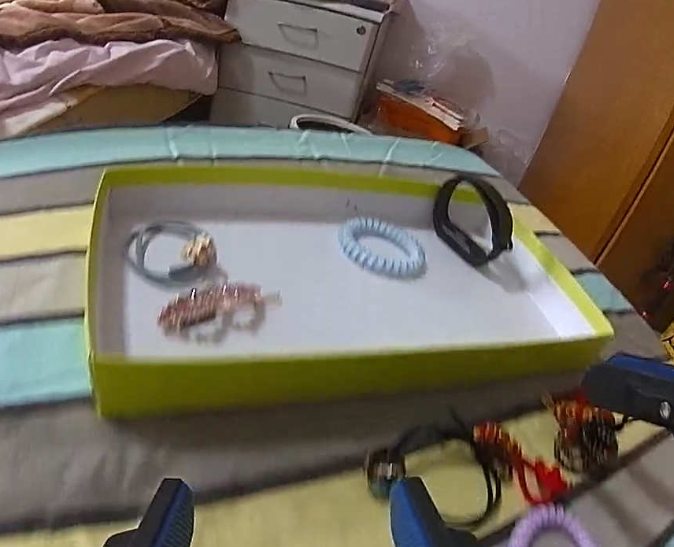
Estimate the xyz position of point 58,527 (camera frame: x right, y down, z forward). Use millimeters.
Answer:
(-93, 81, 125)

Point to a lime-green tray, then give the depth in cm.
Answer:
(223, 384), 17.1 cm

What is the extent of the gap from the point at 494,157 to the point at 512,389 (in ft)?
5.212

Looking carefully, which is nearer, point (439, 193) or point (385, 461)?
point (385, 461)

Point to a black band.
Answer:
(472,217)

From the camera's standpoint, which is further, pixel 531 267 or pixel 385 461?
pixel 531 267

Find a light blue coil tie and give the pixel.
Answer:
(381, 249)

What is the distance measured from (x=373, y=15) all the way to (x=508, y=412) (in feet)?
3.748

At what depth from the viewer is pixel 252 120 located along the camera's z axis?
130.0 centimetres

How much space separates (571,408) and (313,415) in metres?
0.145

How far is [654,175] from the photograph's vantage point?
0.812 metres

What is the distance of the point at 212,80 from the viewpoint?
3.759 ft

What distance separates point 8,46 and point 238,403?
0.880 metres

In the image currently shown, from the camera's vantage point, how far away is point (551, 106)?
1.534 metres

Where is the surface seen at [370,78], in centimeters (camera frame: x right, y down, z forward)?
(10.3, -56.6, 131.5)

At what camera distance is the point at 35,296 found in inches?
8.06

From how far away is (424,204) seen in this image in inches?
13.70

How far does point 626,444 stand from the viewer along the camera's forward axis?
0.771ft

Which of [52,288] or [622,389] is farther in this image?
[52,288]

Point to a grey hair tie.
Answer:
(163, 255)

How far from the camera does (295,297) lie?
0.249 meters
